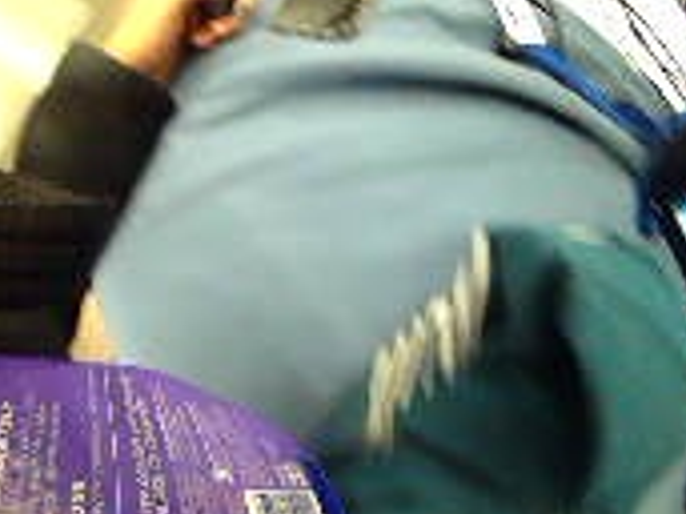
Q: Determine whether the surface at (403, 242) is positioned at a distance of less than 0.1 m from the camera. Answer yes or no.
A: No.
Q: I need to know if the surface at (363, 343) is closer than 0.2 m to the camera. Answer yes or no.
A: Yes.
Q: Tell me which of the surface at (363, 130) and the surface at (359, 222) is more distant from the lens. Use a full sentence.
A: Of the surface at (363, 130) and the surface at (359, 222), the more remote from the camera is the surface at (363, 130).
